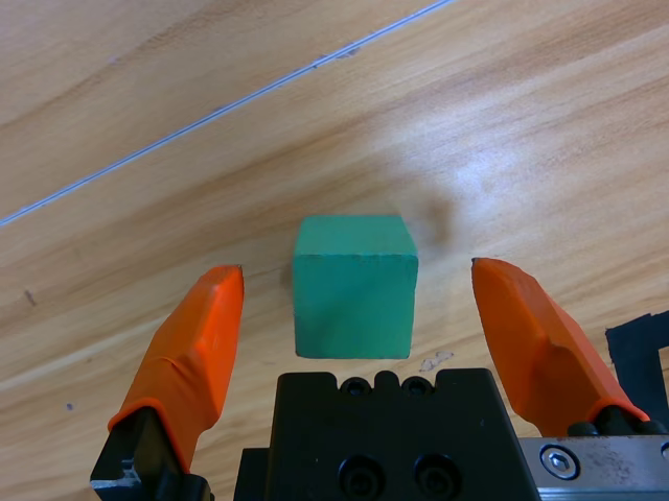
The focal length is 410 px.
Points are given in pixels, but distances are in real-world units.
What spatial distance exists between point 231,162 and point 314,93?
0.041 m

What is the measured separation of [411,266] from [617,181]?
0.317ft

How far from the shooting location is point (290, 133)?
154 millimetres

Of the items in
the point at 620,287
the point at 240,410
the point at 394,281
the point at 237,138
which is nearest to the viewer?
the point at 394,281

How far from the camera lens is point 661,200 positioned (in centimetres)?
16.2

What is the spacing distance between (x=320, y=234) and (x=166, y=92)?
76 mm

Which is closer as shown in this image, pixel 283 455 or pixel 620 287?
pixel 283 455

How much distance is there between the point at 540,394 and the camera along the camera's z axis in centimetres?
10.1

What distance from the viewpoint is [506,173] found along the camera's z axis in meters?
0.158

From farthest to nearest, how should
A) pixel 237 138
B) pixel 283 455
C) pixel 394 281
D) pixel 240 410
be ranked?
pixel 240 410, pixel 237 138, pixel 394 281, pixel 283 455

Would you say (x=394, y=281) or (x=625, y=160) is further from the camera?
(x=625, y=160)

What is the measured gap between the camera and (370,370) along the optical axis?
19.6 centimetres

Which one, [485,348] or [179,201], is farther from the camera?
[485,348]

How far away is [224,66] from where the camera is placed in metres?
0.145

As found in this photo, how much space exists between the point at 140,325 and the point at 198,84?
0.110 metres

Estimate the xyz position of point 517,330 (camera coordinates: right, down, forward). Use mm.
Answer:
(49, 21, 110)

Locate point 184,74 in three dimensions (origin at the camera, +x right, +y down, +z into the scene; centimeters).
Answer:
(-5.3, -6.4, 14.6)

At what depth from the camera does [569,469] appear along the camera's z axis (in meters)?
0.068

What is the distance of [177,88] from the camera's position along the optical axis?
0.485 ft

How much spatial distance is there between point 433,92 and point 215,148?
3.27 inches

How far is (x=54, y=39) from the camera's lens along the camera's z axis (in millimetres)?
142

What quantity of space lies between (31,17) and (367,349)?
0.162m

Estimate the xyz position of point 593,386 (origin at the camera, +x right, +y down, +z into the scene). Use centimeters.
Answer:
(5.5, 2.8, 8.6)
